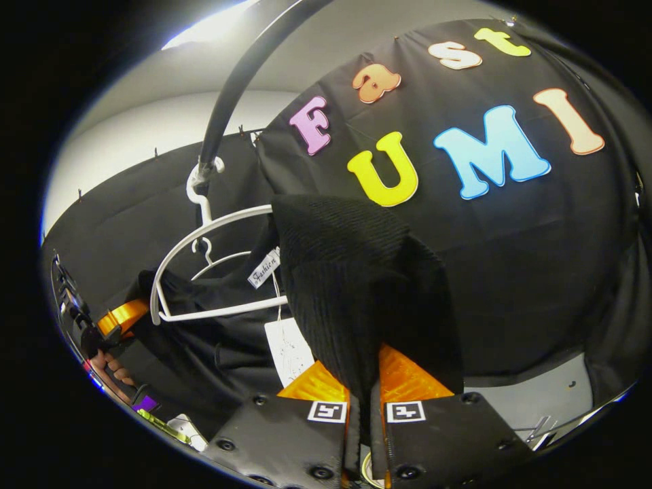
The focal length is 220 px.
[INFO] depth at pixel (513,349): 25 inches
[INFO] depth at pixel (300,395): 3 inches
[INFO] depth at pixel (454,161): 27 inches
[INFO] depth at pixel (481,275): 28 inches
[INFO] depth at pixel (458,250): 31 inches
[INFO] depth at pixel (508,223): 23 inches
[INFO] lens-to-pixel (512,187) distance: 21 inches
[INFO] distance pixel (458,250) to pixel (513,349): 26 inches
